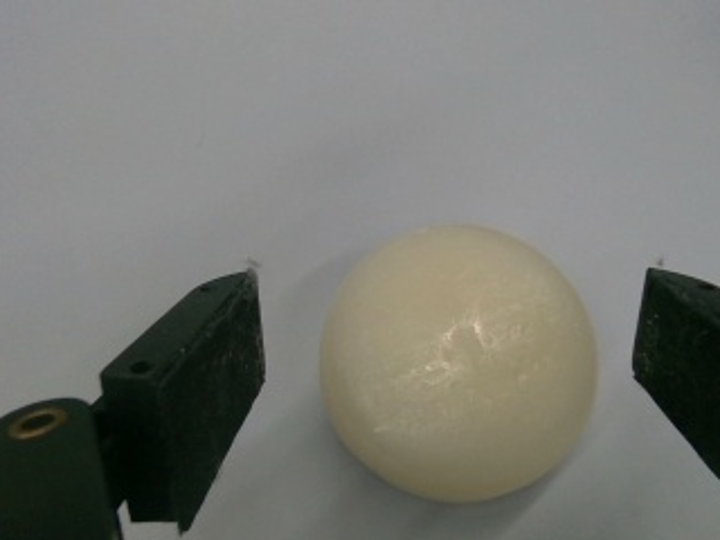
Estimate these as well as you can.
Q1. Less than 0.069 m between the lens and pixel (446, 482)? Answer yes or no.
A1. No

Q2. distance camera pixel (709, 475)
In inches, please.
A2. I'd estimate 4.8 in.

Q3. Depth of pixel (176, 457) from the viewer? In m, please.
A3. The depth is 0.069 m.

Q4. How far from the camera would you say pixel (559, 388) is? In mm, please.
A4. I'd estimate 103 mm.

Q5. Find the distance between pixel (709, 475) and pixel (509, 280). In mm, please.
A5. Somewhere around 78 mm.

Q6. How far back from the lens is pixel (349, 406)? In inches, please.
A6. It's about 4.3 in away.

